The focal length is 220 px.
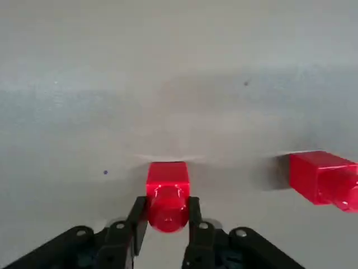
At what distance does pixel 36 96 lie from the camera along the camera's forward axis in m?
0.169

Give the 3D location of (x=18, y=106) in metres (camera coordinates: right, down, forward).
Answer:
(-0.128, -0.025, 0.170)

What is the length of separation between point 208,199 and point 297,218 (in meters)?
0.084

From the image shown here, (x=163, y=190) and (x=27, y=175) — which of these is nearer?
(x=163, y=190)

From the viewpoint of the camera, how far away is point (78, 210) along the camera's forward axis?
188mm

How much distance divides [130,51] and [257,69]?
0.100 m

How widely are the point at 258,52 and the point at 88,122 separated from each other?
0.145 metres

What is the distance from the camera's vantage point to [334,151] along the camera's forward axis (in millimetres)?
184

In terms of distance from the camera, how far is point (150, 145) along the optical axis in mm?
179

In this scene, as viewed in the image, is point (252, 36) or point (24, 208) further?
point (24, 208)

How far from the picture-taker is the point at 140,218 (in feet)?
0.402

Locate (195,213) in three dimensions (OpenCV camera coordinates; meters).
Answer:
(0.009, 0.043, 0.125)

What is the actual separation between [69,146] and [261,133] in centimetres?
15.9

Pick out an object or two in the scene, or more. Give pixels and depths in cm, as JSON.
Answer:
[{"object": "small red plastic block", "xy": [167, 188], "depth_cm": 14.6}]

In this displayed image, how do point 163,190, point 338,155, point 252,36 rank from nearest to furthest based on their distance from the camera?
point 163,190
point 252,36
point 338,155

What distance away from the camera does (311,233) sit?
0.648 ft

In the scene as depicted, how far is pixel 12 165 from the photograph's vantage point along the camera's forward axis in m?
0.179

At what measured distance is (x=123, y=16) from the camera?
16.0 cm
